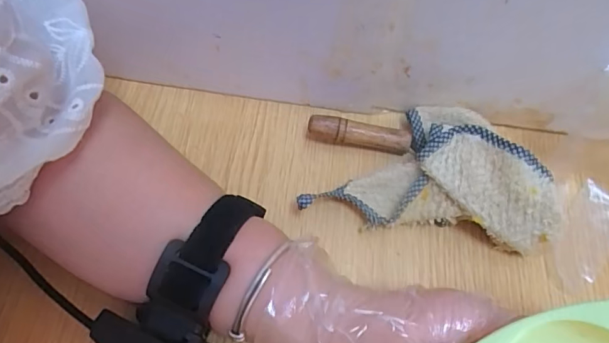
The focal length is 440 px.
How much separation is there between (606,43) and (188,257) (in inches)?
10.59

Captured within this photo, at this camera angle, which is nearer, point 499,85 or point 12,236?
point 12,236

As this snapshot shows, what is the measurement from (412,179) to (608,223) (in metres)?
0.145

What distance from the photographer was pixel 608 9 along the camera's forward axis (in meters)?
0.239

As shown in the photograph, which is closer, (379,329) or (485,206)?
(379,329)

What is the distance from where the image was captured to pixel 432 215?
0.295 metres

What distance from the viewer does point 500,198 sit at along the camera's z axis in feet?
0.909

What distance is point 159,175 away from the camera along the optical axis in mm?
247

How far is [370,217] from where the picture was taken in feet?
0.977

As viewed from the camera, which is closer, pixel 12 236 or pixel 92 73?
pixel 92 73

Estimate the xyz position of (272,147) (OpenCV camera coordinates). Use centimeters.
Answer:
(-2.4, -1.8, 33.5)

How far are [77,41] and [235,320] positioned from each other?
0.557 ft

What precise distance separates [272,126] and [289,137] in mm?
16

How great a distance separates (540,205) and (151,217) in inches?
9.01

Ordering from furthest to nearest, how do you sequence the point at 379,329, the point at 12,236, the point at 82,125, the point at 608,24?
the point at 12,236 → the point at 608,24 → the point at 82,125 → the point at 379,329

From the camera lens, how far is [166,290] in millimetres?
226

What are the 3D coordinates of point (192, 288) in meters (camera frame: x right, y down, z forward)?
(-0.057, 0.059, 0.223)

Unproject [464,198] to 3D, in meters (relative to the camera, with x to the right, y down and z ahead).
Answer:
(0.102, 0.017, 0.281)

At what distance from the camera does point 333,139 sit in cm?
32.2

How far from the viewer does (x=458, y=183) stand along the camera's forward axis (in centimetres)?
28.3

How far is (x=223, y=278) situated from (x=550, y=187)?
20.3 cm

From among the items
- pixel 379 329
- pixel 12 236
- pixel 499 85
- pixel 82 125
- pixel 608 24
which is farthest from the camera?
pixel 499 85

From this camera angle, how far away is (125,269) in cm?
24.2
